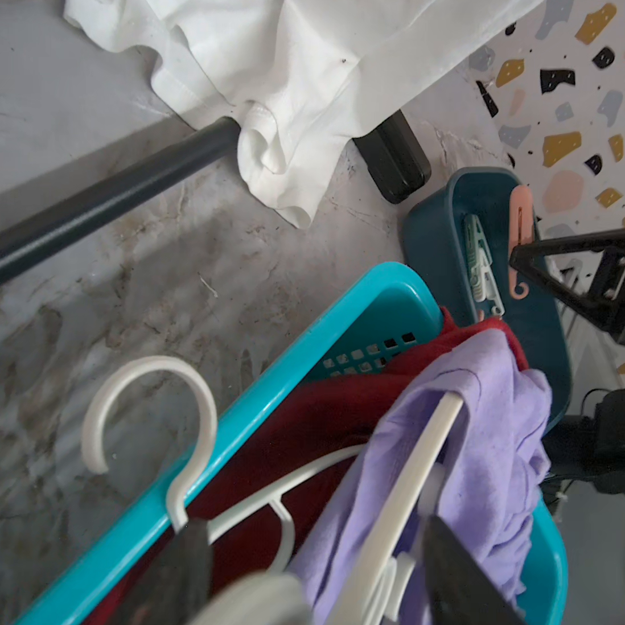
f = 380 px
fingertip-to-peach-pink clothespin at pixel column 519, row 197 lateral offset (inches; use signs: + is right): +6.5
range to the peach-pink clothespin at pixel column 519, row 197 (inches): 12.3
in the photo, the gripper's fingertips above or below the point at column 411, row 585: above
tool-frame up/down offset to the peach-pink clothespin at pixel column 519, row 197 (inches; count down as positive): -1.3
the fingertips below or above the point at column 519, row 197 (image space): below
